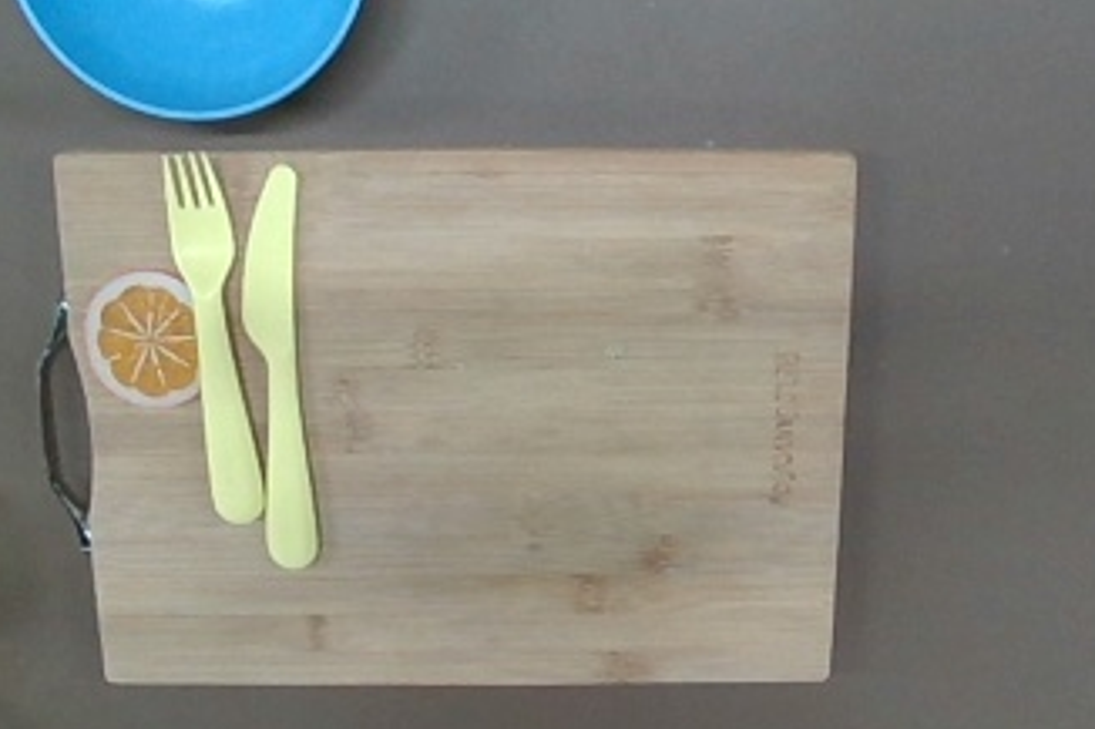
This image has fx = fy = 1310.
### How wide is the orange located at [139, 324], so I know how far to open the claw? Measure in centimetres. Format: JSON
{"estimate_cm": 4.5}

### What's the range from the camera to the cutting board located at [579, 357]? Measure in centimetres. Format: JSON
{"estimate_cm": 55.6}

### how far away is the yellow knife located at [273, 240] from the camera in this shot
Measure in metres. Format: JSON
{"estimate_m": 0.540}

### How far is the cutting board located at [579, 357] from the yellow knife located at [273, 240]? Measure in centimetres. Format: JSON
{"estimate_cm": 13.7}

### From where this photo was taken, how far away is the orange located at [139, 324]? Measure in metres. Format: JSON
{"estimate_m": 0.548}

